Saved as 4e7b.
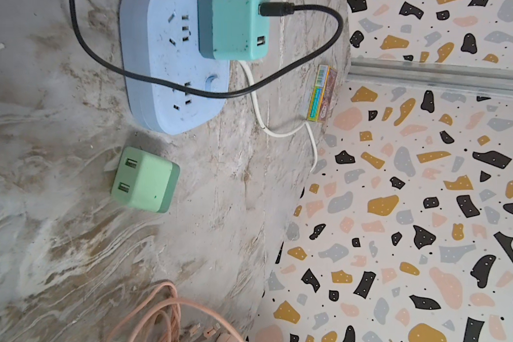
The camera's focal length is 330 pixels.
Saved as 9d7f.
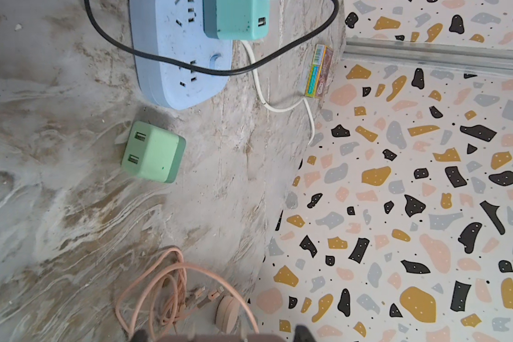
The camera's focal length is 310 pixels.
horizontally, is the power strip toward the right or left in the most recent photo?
left
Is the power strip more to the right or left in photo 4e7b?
left
